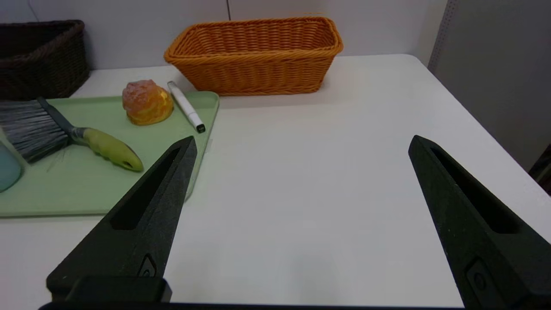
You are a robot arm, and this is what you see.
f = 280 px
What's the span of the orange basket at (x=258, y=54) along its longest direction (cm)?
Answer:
26.6 cm
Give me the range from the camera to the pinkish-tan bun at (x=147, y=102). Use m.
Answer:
0.428 m
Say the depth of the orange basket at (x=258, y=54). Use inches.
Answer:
16.8 in
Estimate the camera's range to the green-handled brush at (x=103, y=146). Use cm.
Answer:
37.1 cm
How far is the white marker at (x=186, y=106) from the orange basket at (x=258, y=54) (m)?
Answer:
0.141 m
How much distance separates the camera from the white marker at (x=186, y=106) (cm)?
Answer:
44.7 cm
